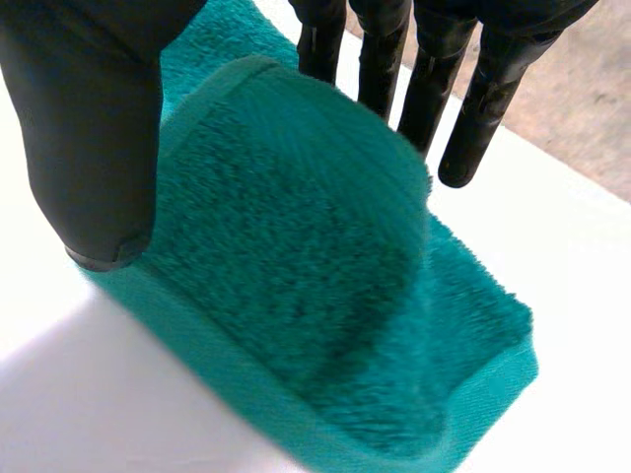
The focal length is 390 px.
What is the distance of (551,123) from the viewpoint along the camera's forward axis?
62.8cm

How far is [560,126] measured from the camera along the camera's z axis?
624 mm

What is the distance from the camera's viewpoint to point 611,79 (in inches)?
22.55

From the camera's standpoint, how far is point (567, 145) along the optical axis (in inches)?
24.81

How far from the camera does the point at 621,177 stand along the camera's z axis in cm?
61.6

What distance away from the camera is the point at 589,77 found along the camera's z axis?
0.58 m

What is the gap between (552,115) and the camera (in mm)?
623

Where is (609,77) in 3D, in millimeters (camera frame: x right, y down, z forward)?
(443, -232, 573)

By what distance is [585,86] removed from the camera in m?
0.59

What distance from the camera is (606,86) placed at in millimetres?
578

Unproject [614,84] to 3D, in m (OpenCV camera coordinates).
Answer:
(0.451, -0.223, 0.574)
